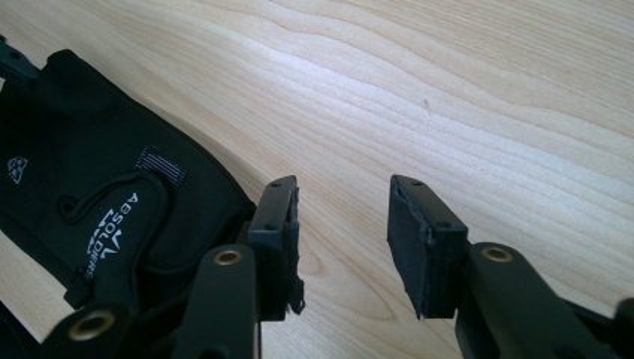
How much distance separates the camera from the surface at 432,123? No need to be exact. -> 17 cm
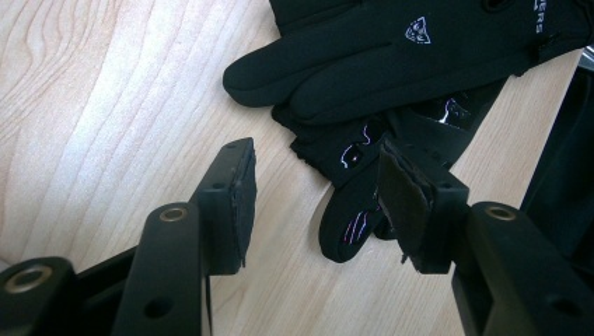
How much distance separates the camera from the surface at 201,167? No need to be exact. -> 16 cm
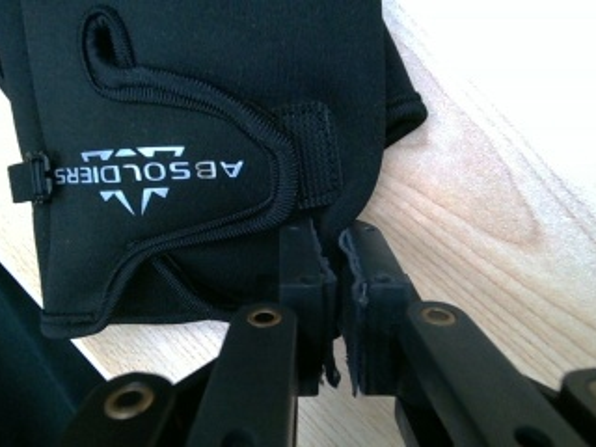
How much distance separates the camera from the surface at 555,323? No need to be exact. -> 10 cm
